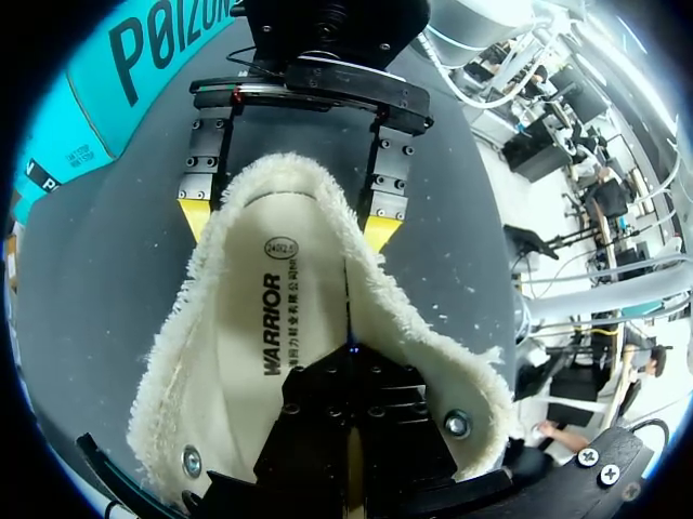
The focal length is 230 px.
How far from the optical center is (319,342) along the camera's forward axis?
10.9 centimetres

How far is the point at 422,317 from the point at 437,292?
24 millimetres

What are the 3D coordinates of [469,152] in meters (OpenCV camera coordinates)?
(0.143, -0.139, 0.231)

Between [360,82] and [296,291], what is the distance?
0.358 feet

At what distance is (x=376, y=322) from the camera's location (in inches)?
3.76

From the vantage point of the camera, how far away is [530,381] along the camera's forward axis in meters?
0.610

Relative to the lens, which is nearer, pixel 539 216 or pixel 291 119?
pixel 291 119

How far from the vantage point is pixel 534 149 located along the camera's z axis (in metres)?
1.229

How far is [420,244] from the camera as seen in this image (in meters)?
0.169

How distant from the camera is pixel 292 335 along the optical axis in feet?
0.346

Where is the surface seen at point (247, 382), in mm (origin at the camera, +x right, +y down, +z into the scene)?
(-51, 56, 92)

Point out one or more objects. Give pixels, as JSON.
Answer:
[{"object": "fuzzy collar", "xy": [174, 369]}]

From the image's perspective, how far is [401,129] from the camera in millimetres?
106

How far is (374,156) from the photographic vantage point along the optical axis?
0.112 meters

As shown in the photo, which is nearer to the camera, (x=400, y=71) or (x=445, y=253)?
(x=445, y=253)

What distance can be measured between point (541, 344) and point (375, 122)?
4.069ft

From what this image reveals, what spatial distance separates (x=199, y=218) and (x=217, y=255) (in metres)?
0.034
